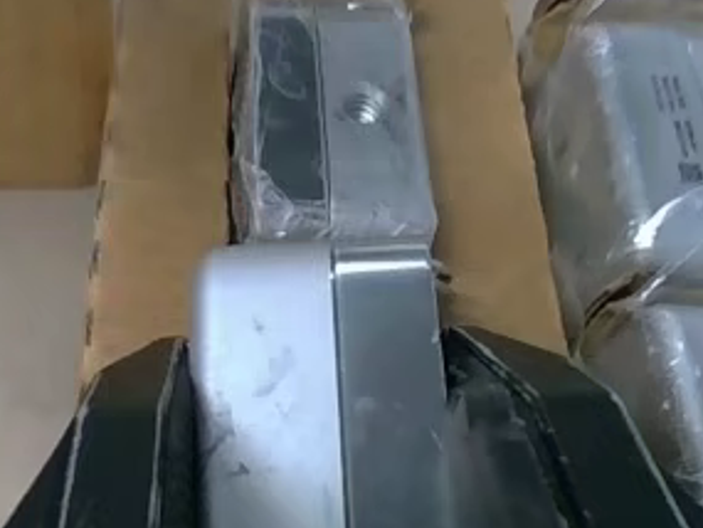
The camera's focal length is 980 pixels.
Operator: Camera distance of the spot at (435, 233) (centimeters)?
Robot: It's about 12.1 cm away.
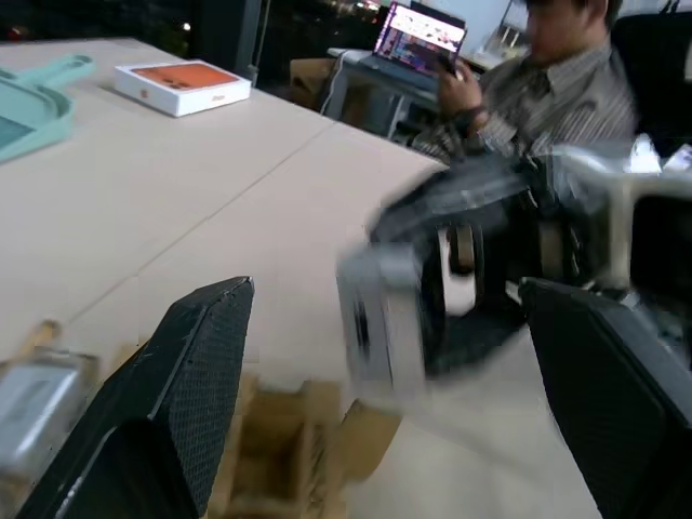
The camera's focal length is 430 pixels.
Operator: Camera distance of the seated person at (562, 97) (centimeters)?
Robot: It's about 95.3 cm away.
